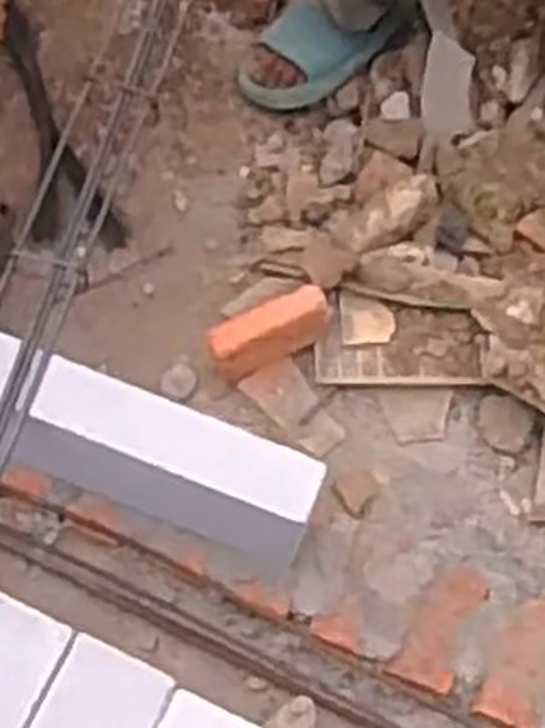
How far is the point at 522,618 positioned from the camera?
4.545 feet

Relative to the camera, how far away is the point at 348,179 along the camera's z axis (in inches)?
63.24

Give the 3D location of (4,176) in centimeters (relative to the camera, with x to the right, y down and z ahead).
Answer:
(-35.9, -24.8, 159.5)

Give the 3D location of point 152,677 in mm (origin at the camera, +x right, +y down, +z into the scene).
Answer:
(-79, 207, 764)

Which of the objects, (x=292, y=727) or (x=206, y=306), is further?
(x=206, y=306)

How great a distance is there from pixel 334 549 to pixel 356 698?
0.579 feet

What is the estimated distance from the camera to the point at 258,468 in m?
1.26

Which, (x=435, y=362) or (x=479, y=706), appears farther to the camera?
(x=435, y=362)

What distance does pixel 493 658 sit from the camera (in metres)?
1.38

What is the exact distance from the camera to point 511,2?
1.65 metres

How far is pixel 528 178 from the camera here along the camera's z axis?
1.58 metres

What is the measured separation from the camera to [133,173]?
1617 mm

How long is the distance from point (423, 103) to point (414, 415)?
40.9 cm

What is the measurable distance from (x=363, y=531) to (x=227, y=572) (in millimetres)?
173

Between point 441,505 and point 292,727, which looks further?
point 441,505

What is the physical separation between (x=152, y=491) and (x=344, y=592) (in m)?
0.26

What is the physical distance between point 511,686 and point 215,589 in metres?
0.37

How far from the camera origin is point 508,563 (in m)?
1.48

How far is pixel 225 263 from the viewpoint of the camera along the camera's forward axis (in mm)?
1598

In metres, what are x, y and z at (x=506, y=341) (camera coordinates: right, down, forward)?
(0.290, -0.025, 1.490)

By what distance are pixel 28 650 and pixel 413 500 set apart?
784mm
